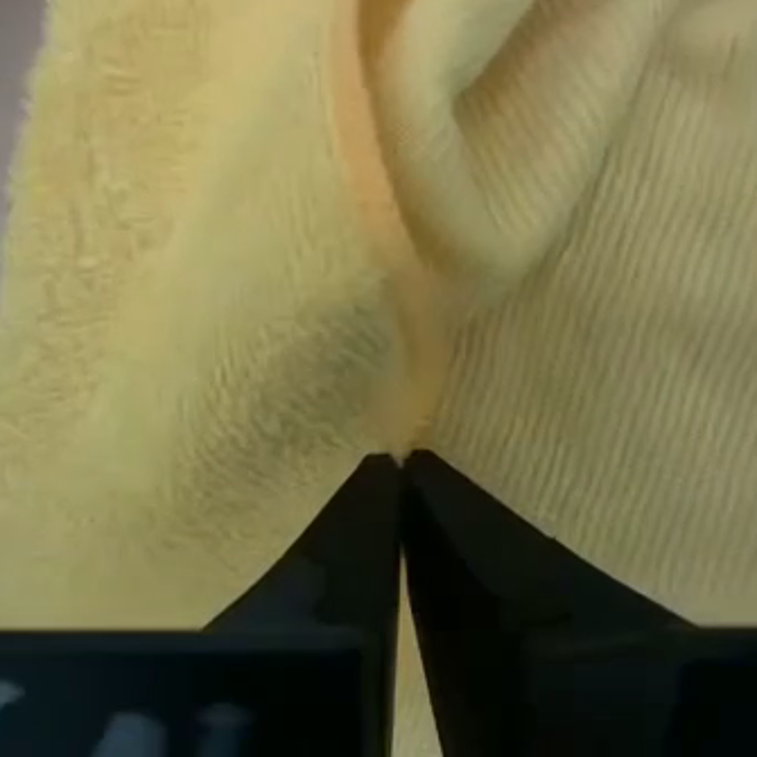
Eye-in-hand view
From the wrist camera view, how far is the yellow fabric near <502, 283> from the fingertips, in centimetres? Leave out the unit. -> 3.4
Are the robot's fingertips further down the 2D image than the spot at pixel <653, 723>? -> no
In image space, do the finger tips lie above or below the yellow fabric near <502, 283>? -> below
